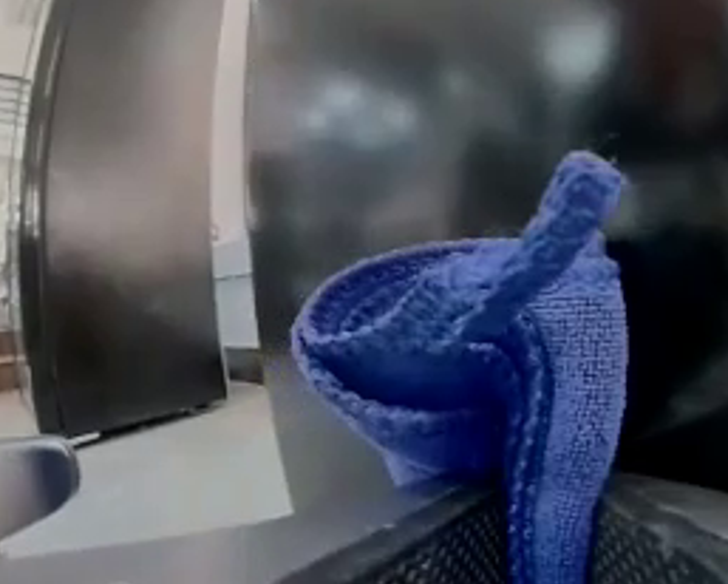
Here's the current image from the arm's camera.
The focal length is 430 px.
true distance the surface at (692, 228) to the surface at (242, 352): 135 cm.
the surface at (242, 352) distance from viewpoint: 133 cm.
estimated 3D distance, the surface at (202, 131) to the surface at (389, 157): 101 cm.
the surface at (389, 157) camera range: 14 cm.
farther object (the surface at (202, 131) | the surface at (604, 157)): The surface at (202, 131).
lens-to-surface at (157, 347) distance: 96 cm.
